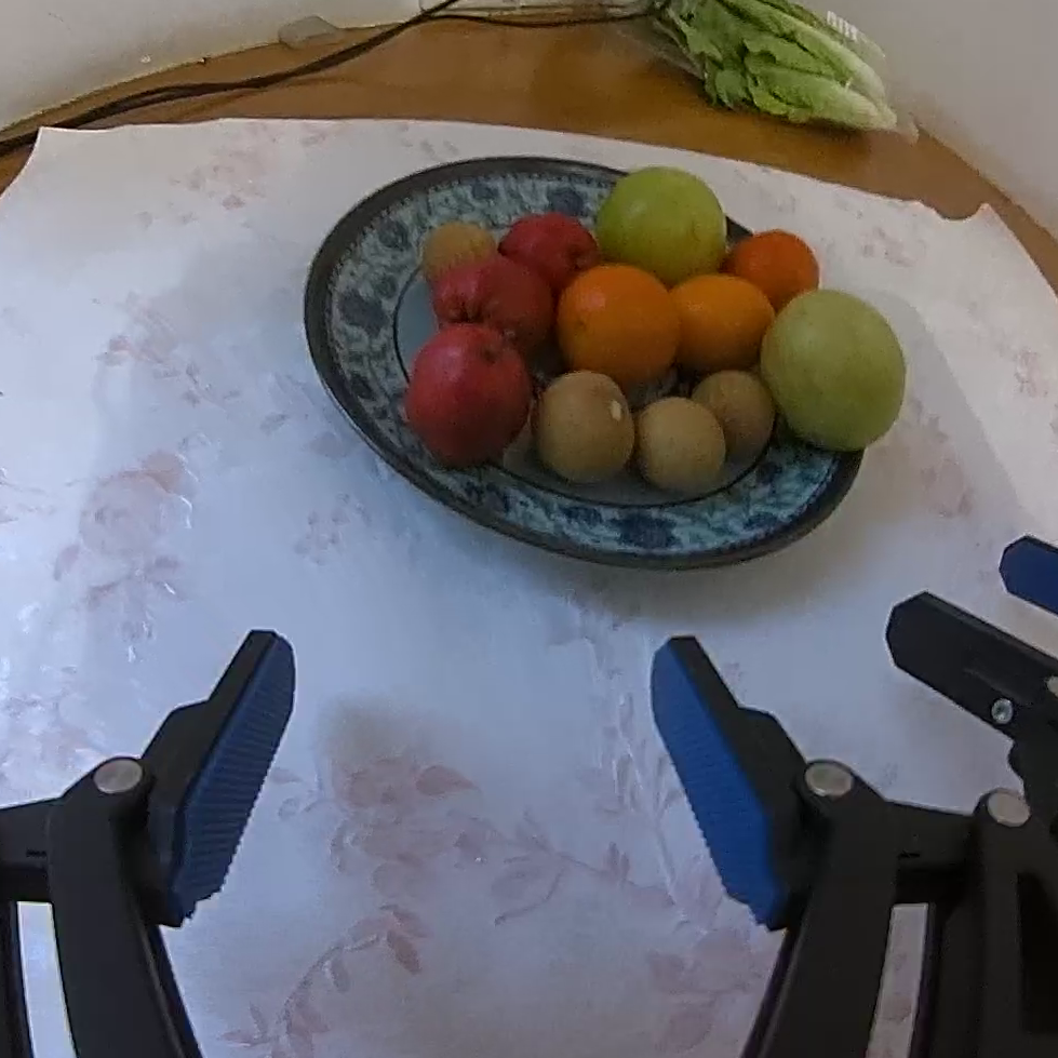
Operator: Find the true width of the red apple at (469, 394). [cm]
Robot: 2.9 cm
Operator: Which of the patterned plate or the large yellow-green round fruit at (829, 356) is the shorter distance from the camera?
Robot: the large yellow-green round fruit
